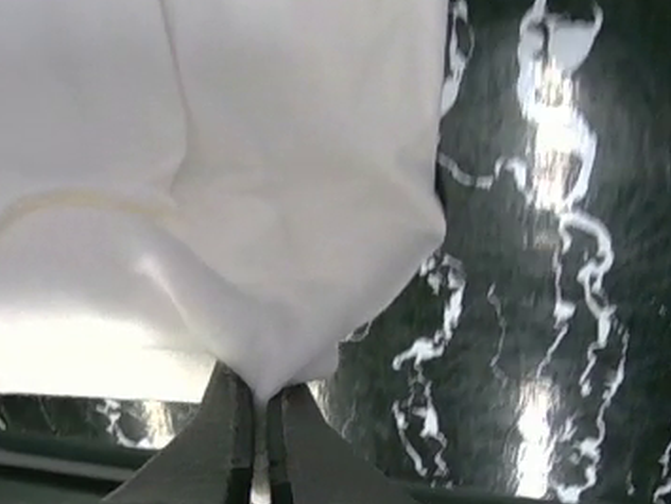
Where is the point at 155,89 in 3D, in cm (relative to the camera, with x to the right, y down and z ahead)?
(-6.5, -5.8, 26.4)

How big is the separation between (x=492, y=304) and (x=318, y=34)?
12.0 centimetres

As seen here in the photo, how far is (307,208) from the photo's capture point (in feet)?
0.830

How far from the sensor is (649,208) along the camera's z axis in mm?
254

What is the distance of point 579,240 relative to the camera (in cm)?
26.5

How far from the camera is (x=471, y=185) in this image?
263 mm

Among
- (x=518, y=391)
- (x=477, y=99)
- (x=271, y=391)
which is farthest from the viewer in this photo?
(x=518, y=391)

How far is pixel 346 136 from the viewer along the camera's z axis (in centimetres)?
25.5

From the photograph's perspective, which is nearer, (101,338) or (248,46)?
(101,338)

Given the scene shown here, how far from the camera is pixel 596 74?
0.236 m

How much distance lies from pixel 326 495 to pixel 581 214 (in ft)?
0.661

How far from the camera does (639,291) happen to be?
270mm

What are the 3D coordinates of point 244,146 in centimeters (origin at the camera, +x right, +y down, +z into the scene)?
(-3.3, -3.8, 26.6)

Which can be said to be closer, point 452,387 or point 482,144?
point 482,144

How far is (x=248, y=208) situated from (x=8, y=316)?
0.116 m

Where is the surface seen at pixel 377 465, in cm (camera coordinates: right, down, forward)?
(0.5, 2.6, 9.1)

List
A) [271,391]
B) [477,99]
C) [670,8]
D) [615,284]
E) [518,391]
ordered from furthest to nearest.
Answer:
[518,391]
[615,284]
[477,99]
[670,8]
[271,391]

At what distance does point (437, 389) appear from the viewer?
31.3 cm

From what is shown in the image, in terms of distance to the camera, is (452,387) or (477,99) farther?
(452,387)

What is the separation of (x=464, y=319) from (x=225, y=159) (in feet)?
0.362

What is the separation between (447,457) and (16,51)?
245mm

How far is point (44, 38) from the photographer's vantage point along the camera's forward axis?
264 mm

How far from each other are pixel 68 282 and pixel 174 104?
12.8 cm
